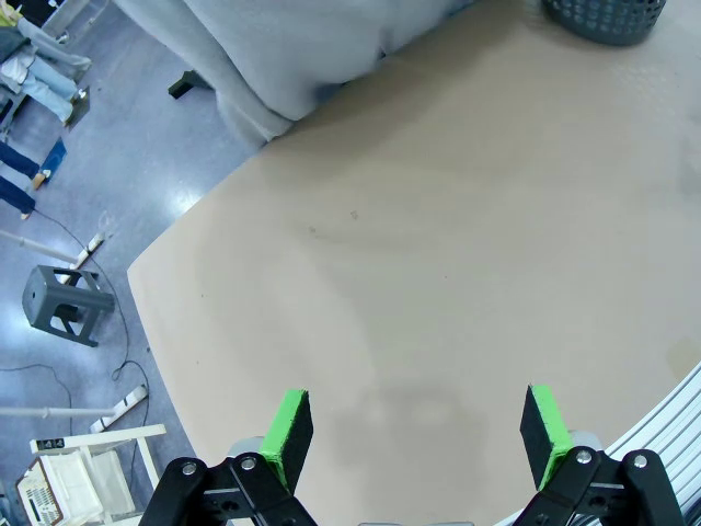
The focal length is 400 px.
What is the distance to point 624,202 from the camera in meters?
0.38

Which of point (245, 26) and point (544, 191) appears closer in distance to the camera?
point (245, 26)

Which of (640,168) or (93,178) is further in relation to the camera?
(93,178)

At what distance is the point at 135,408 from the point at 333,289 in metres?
1.66

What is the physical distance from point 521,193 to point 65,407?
98.76 inches

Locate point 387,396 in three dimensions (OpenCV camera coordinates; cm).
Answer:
(4.3, 14.5, 43.1)

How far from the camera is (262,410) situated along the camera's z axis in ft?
1.56

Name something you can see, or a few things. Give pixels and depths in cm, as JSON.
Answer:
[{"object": "pale grey cloth", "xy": [273, 55], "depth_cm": 41.8}]

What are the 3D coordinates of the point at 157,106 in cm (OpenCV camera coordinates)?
(-113.6, -95.3, 202.3)

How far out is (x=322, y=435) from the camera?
44.5 cm

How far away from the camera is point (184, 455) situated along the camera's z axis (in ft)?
4.89

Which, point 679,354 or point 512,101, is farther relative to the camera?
point 512,101

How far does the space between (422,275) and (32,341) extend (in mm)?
2800

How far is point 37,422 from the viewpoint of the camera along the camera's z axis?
189.1 cm

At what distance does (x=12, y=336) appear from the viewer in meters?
2.17

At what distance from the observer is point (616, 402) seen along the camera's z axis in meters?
0.34

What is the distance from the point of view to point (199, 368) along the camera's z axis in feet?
1.71

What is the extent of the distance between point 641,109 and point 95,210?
8.222ft
